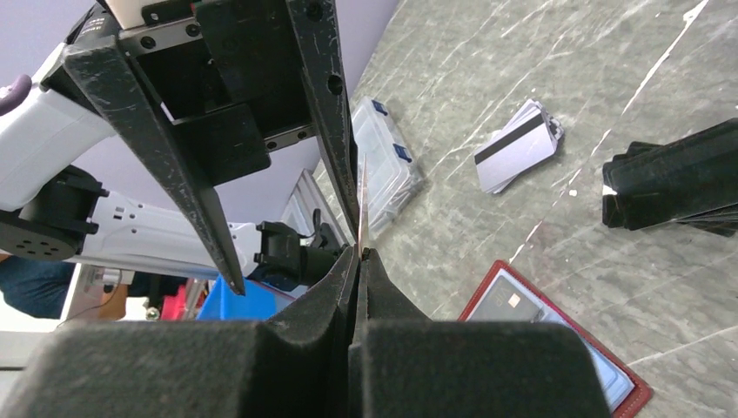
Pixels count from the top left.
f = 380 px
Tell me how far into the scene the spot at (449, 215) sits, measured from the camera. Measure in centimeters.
About 45.4 centimetres from the camera.
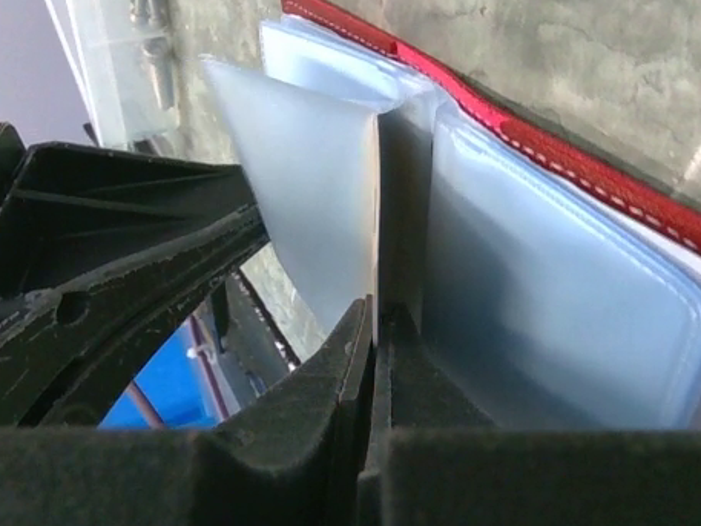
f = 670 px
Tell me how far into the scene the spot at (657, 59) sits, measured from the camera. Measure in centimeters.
About 8.2 centimetres from the camera.
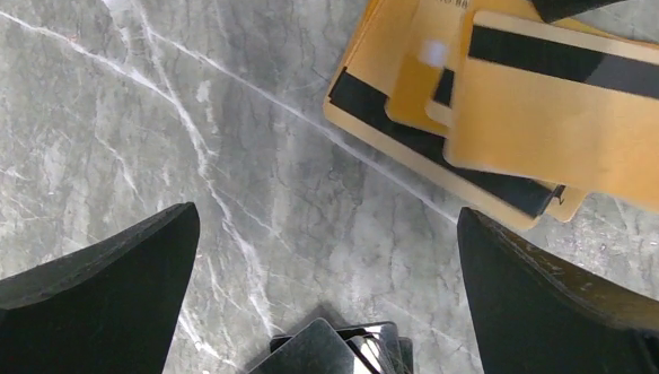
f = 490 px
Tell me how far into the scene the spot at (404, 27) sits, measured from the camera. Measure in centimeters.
About 16.9 centimetres from the camera.
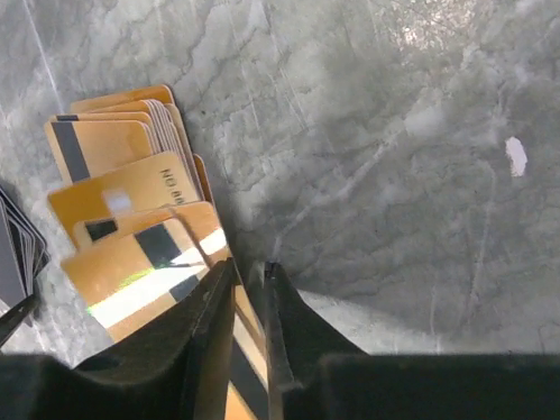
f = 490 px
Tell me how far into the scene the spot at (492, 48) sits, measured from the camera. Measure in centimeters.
About 9.2 centimetres from the camera.
